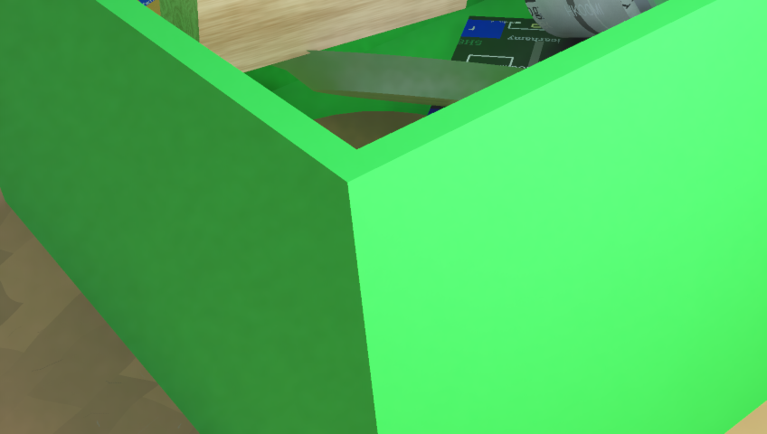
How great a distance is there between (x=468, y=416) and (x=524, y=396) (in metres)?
0.025

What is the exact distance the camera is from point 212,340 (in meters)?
0.389

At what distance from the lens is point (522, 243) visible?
292 mm

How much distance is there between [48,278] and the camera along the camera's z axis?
0.572 metres

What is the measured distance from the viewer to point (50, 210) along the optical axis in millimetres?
534

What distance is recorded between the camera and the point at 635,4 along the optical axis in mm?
612

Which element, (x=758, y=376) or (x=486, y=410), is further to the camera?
(x=758, y=376)

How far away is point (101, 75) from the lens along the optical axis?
0.360 m

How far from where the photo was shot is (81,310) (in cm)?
54.8

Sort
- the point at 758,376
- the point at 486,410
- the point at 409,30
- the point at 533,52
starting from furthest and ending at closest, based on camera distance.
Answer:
the point at 409,30 > the point at 533,52 > the point at 758,376 > the point at 486,410

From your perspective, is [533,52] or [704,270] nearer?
[704,270]

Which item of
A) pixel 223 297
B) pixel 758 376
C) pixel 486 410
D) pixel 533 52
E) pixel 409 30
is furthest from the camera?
pixel 409 30

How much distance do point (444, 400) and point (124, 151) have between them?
0.155 meters

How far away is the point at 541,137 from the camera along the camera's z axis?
10.85 inches

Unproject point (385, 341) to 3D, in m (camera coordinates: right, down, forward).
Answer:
(0.001, 0.033, 0.274)

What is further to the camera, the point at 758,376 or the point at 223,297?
the point at 758,376

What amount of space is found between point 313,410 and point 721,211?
0.508 feet

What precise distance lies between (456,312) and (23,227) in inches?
15.77

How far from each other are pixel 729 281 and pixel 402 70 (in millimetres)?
184

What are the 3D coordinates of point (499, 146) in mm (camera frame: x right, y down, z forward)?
(30, -18, 267)

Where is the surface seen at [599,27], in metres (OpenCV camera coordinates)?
(0.136, -0.119, 0.650)

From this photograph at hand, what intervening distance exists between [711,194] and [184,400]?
251mm

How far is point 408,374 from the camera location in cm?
28.7
